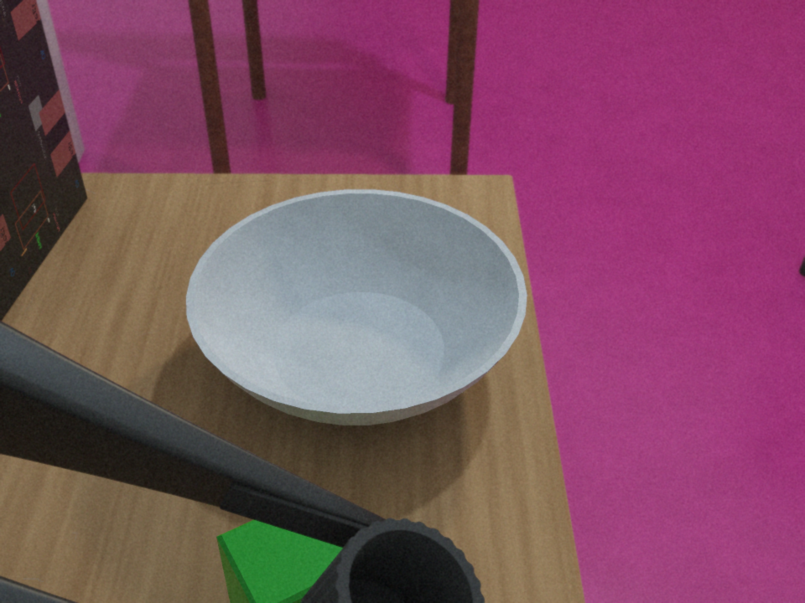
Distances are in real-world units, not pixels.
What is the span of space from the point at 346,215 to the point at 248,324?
2.68 inches

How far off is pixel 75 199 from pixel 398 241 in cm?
16.6

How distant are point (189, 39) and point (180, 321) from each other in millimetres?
1750

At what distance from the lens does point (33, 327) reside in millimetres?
400

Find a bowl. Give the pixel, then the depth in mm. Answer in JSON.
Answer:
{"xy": [356, 305], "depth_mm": 407}

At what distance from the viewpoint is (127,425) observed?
0.590 feet

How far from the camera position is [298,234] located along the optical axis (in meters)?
0.409

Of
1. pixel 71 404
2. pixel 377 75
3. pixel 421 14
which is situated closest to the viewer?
pixel 71 404

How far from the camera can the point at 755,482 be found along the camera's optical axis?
114.6cm

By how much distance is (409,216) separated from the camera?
16.19 inches

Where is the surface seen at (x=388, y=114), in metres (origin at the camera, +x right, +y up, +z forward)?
(-0.027, 0.360, 1.793)

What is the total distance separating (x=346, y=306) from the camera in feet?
1.335

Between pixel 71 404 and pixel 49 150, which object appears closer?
pixel 71 404

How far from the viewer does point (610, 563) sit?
3.476ft

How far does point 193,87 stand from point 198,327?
63.52 inches

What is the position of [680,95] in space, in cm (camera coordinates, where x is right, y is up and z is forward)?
(55.4, 41.0, 186.0)

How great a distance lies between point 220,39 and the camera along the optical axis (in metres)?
2.018

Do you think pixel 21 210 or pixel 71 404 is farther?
pixel 21 210
